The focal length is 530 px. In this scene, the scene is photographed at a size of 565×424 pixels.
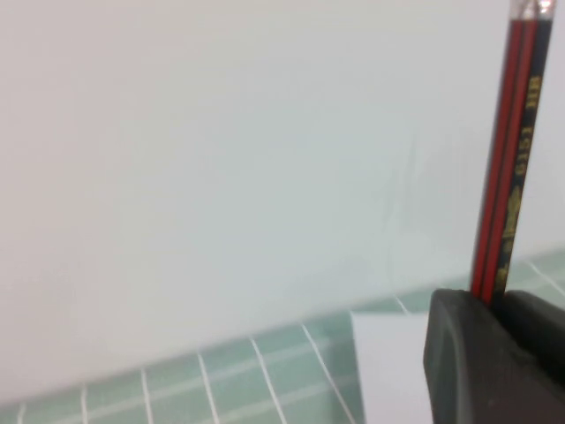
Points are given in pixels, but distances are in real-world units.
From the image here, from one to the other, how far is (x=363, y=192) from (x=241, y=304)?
14.6 centimetres

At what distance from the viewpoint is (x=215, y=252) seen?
44.0cm

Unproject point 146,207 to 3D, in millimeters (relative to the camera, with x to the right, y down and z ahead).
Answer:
(-98, -9, 401)

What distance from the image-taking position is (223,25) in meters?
0.352

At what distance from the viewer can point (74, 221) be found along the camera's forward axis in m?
0.391

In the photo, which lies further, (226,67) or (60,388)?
(60,388)

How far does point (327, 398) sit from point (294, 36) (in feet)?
0.905

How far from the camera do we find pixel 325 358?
46.6 centimetres

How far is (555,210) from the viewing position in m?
0.535

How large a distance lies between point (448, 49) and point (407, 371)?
0.247 meters

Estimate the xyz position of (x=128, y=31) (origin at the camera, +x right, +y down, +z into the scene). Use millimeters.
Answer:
(-93, -117, 337)

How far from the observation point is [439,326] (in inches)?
4.30

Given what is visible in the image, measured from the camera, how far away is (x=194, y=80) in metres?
0.364

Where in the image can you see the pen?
(509,169)

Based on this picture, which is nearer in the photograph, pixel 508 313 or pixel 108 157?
pixel 508 313

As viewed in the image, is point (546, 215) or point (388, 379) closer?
point (388, 379)

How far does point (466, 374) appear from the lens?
7.8 centimetres

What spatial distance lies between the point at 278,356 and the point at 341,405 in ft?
0.250
